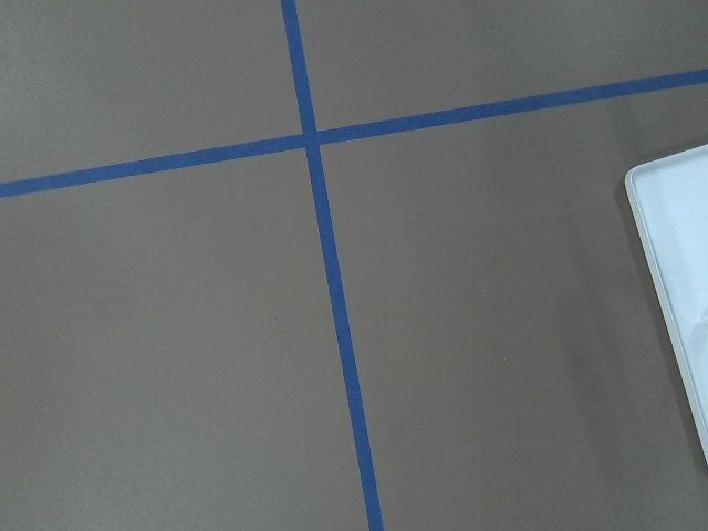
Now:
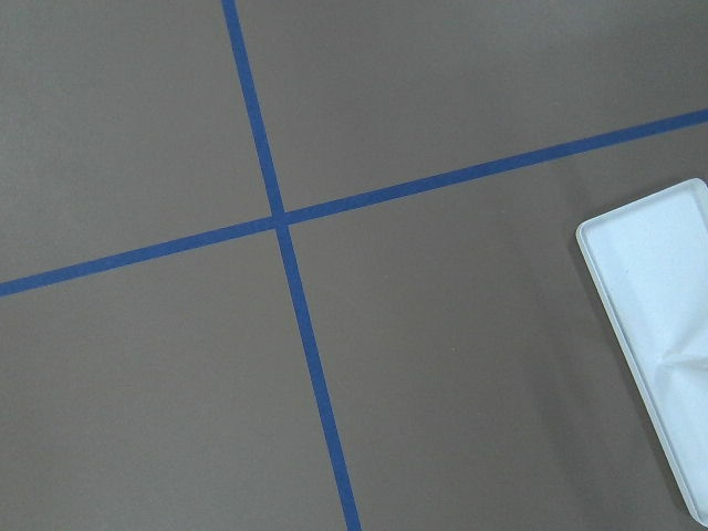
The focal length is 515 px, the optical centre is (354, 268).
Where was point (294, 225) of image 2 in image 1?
[326, 145]
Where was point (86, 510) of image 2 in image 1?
[87, 427]
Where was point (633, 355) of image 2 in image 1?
[671, 312]
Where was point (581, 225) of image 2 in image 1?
[631, 170]
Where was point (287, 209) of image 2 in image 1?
[319, 128]
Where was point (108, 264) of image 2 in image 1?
[125, 172]
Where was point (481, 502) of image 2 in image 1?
[499, 450]
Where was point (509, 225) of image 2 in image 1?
[555, 164]
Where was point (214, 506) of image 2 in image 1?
[221, 432]
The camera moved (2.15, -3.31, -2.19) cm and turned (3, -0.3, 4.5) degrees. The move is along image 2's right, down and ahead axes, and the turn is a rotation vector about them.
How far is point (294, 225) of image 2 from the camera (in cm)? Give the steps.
In image 1: (326, 145)
Lens distortion: small
Corrected for the turn = (326, 145) rotated by (-3, 0.3, -4.5) degrees = (321, 176)
Shift in y = 176 - 225 = -49 px
Pixels from centre = 176 - 268 = -92 px
Depth = (focal length * move down - pixels from centre * move ahead) / shift = (515 * (-3.31) - (-92) * (-2.19)) / (-49) = (-1704.65 - 201.48) / (-49) = -1906.13 / (-49) = 38.9 cm
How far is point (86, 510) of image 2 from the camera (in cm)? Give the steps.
In image 1: (87, 427)
Lens distortion: small
Corrected for the turn = (87, 427) rotated by (-3, 0.3, -4.5) degrees = (100, 477)
Shift in y = 477 - 510 = -33 px
Pixels from centre = 477 - 268 = 209 px
Depth = (focal length * move down - pixels from centre * move ahead) / shift = (515 * (-3.31) - 209 * (-2.19)) / (-33) = (-1704.65 - (-457.71)) / (-33) = -1246.94 / (-33) = 37.8 cm
